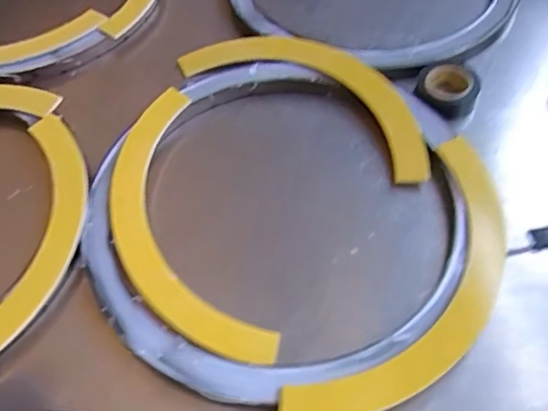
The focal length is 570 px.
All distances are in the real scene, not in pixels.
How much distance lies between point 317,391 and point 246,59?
35.3cm

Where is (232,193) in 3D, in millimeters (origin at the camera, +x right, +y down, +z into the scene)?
(-39, -12, 532)

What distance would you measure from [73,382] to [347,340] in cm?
20.5

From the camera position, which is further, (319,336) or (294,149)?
(294,149)

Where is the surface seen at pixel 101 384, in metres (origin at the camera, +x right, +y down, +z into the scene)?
(-0.127, 0.131, 0.419)

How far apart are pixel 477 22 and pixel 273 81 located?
22.5 centimetres

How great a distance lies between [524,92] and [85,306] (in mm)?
470

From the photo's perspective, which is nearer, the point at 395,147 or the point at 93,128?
the point at 395,147

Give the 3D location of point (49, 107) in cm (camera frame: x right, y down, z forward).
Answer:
(-22.1, -9.7, 56.2)

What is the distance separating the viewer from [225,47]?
594 mm

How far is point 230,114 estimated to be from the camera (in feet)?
1.89

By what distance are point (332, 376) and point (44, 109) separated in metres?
0.38

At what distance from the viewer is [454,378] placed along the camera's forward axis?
40.9 cm

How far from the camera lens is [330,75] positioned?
0.57 m

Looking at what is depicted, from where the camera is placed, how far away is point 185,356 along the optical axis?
0.41m

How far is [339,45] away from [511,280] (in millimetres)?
293

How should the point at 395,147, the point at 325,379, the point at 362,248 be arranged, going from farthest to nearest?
the point at 395,147, the point at 362,248, the point at 325,379

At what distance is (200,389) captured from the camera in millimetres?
402

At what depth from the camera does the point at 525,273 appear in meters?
0.46

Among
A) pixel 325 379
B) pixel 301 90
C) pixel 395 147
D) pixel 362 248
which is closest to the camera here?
pixel 325 379

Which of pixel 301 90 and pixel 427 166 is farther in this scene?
pixel 301 90

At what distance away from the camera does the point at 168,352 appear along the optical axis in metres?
0.42

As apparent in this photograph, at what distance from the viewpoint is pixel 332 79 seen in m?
0.57
